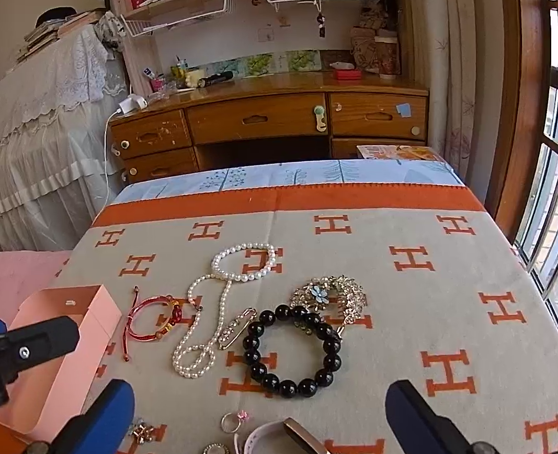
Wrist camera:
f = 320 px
Operator: Looking at this photo, is the point at [138, 297] or the wooden desk at [259, 118] farther from where the picture was taken? Tell me briefly.
Robot: Looks like the wooden desk at [259, 118].
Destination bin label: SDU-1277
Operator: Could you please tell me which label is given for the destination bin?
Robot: SDU-1277
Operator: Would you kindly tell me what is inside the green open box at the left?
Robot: The open box at the left is pink, not green.
Operator: how far apart the point at [534, 303] and the point at [146, 389]
Measure in cm. Tell me briefly.
Robot: The distance is about 41.7 centimeters.
Operator: What's the z-distance of the pink watch at [305, 440] from the camera in cm? Tell me briefly.
Robot: Maybe 17.6 centimeters.
Operator: what is distance of the point at [268, 180] to the camera
Measure in cm. Tell me briefly.
Robot: The camera is 55.7 centimeters from the point at [268, 180].
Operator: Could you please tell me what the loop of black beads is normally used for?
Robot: Worn on the wrist as jewelry.
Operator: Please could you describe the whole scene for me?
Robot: Several pieces of jewelry, including beaded and braided items, are spread out on a surface covered with a light cloth patterned with orange letter H shapes. An open box sits at the left, and dark gripper parts show along the lower edge. Behind is a wooden desk with drawers, with a window at the right and a lace-covered item at the left.
